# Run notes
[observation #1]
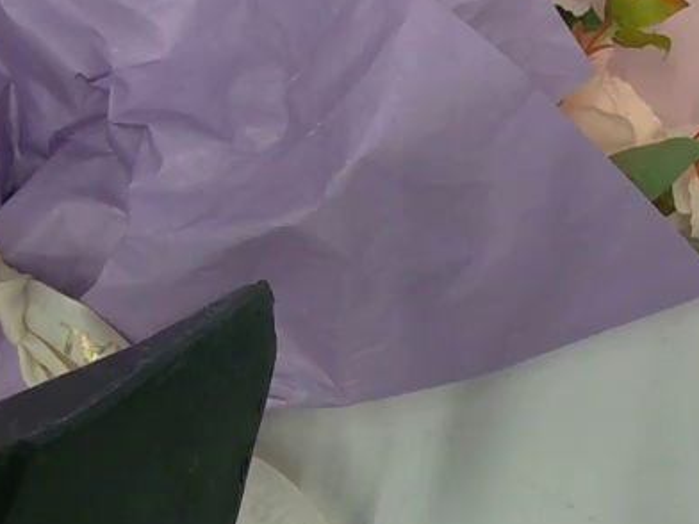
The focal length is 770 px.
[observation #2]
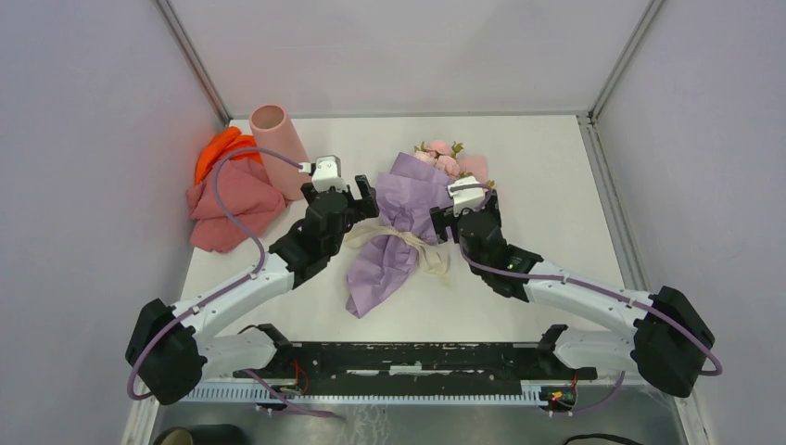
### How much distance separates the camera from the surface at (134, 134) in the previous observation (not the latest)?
Around 26.4 cm.

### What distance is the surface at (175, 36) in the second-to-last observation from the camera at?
Around 25.9 cm.

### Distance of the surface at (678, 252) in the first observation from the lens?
Around 26.1 cm.

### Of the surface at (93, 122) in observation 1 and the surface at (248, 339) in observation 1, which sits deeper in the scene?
The surface at (93, 122) in observation 1.

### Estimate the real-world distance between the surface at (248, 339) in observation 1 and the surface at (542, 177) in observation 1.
Around 12.5 cm.

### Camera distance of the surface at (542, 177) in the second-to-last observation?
Around 23.1 cm.

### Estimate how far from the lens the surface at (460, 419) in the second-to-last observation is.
Around 30.0 cm.

